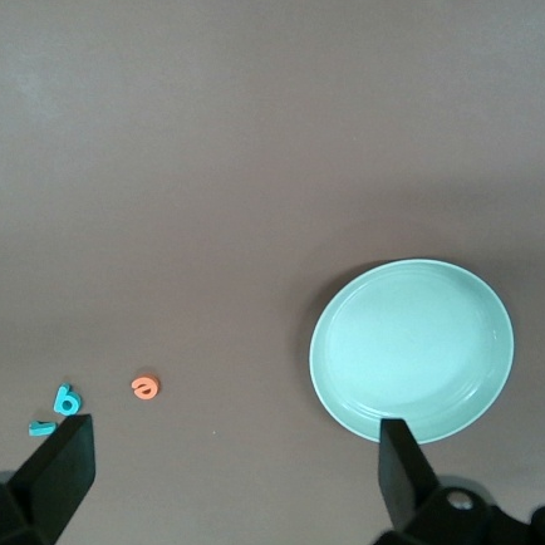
Prompt: Is 0.8 m more than the distance from the fingertips to the pale green plate located at 413,340? Return a boolean.
Response: True

